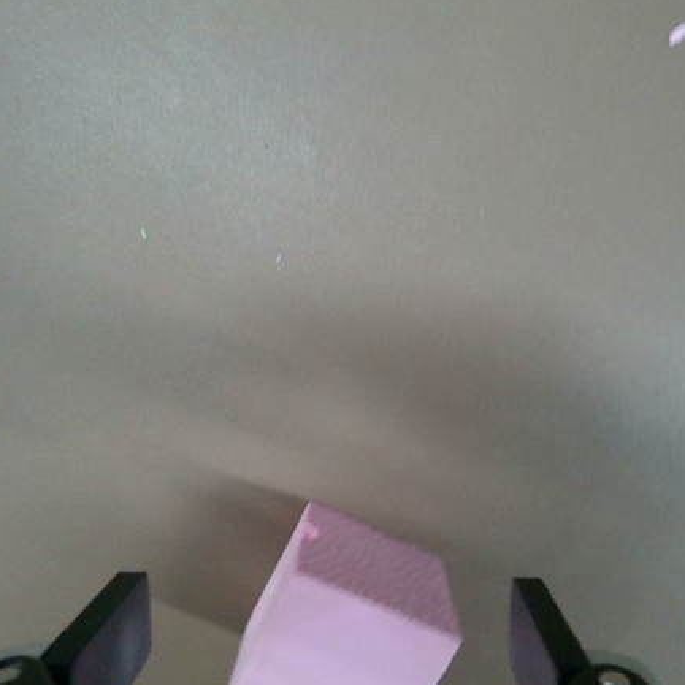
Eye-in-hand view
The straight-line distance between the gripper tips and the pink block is 4 cm.
